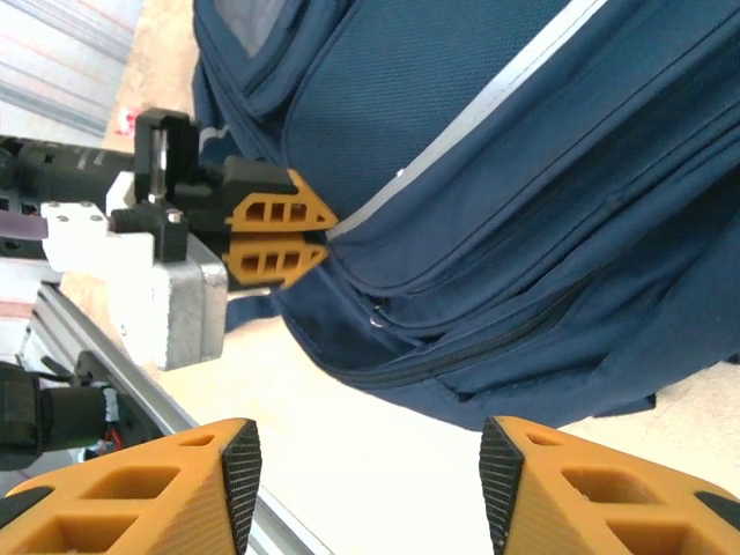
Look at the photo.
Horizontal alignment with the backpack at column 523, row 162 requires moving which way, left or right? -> right
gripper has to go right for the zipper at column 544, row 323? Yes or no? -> yes
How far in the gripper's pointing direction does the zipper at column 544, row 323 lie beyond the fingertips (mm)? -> 85 mm
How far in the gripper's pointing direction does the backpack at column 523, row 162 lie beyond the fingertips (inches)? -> 3.7 in
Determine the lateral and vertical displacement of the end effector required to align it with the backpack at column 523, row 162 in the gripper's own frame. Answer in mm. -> right: 52 mm, up: 39 mm
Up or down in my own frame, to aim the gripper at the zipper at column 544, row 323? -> down
